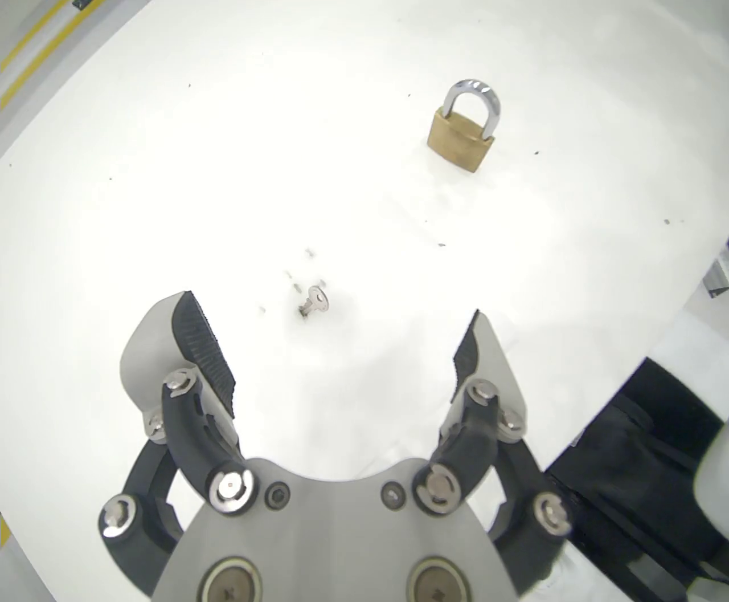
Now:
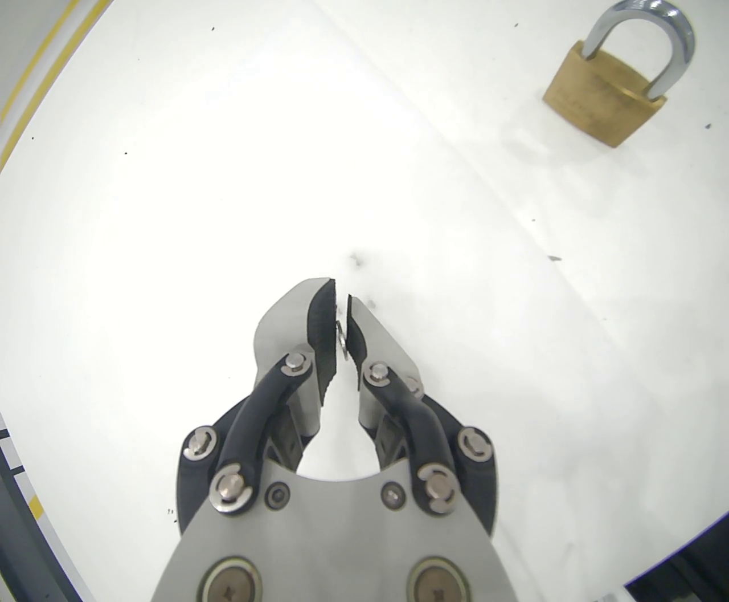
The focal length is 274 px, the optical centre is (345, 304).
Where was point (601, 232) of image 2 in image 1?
[469, 226]
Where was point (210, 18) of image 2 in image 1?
[186, 76]
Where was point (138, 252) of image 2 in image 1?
[120, 259]
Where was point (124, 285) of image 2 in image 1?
[106, 287]
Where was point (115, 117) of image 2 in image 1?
[99, 148]
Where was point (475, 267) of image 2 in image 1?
[392, 253]
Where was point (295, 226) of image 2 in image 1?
[260, 231]
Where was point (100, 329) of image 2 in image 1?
[79, 330]
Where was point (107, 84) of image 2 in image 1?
[91, 120]
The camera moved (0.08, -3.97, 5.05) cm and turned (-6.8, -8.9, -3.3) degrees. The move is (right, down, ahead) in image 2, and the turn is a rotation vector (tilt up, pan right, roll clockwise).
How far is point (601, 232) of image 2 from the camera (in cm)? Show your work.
In image 1: (469, 226)
Lens distortion: too large to triangulate
Estimated depth: about 12.7 cm
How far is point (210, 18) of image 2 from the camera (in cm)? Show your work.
In image 1: (186, 76)
Lens distortion: too large to triangulate
Estimated depth: about 19.0 cm
